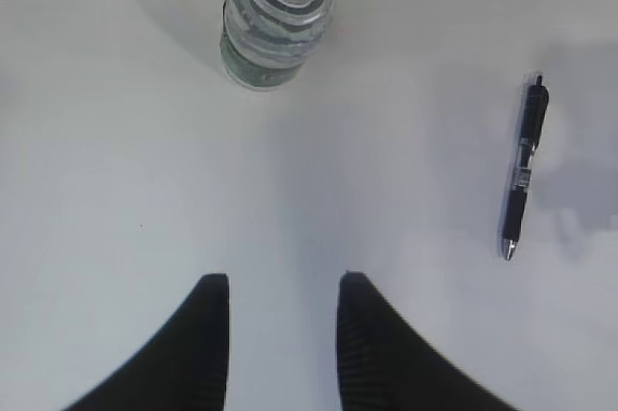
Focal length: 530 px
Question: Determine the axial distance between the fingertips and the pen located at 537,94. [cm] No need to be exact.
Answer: 32 centimeters

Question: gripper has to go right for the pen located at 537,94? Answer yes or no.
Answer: yes

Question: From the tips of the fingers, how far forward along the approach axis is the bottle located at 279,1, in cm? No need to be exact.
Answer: 17 centimeters

